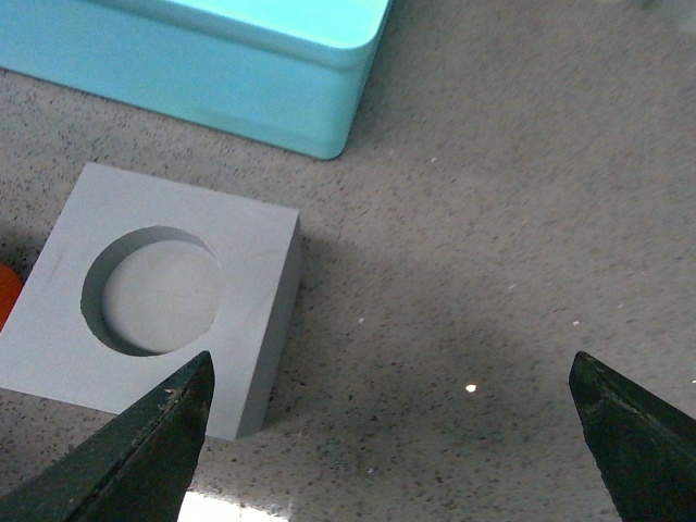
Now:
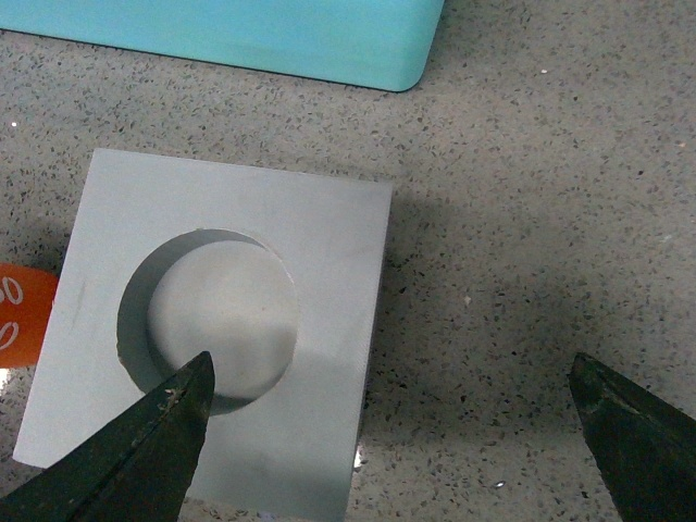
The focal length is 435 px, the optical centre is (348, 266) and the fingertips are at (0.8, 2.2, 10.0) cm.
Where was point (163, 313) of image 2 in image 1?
[119, 287]
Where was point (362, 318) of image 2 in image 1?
[265, 300]
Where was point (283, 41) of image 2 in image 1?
[237, 110]
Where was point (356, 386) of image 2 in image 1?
[253, 350]
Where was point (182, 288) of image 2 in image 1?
[136, 271]
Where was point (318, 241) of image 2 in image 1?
[242, 242]
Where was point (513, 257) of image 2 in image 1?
[399, 290]
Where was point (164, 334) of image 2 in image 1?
[117, 303]
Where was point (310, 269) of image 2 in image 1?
[234, 261]
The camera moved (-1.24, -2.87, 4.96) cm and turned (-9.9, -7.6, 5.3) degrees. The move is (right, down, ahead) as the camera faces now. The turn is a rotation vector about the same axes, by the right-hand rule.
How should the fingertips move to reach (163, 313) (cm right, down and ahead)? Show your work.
Same point in image 1: (119, 287)
Lens distortion: small
Without the rotation = (119, 287) rotated by (9.9, 7.6, -5.3) degrees = (187, 230)
Shift in y = 230 - 313 = -83 px
Pixels from centre = 230 - 266 = -36 px
Depth = (focal length * move down - pixels from centre * move ahead) / shift = (435 * (-2.87) - (-36) * 4.96) / (-83) = (-1248.45 - (-178.56)) / (-83) = -1069.89 / (-83) = 12.9 cm
Right of the camera = (x - centre x) * depth / focal length = (163 - 348) * 12.9 / 435 = -5.5 cm
Down from the camera = (y - centre y) * depth / focal length = (313 - 266) * 12.9 / 435 = 1.4 cm
From the fingertips = (right, down, depth) - fingertips = (-5.5, 1.4, 12.9) - (0.8, 2.2, 10.0) = (-6.3, -0.8, 2.9) cm
Would closing now pinch that exact spot? no
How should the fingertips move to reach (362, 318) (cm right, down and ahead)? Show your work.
Same point in image 1: (265, 300)
Lens distortion: small
Without the rotation = (265, 300) rotated by (9.9, 7.6, -5.3) degrees = (324, 229)
Shift in y = 229 - 318 = -89 px
Pixels from centre = 229 - 266 = -37 px
Depth = (focal length * move down - pixels from centre * move ahead) / shift = (435 * (-2.87) - (-37) * 4.96) / (-89) = (-1248.45 - (-183.52)) / (-89) = -1064.93 / (-89) = 12.0 cm
Right of the camera = (x - centre x) * depth / focal length = (362 - 348) * 12.0 / 435 = 0.4 cm
Down from the camera = (y - centre y) * depth / focal length = (318 - 266) * 12.0 / 435 = 1.4 cm
From the fingertips = (right, down, depth) - fingertips = (0.4, 1.4, 12.0) - (0.8, 2.2, 10.0) = (-0.4, -0.8, 2.0) cm
Would closing now pinch that exact spot? no
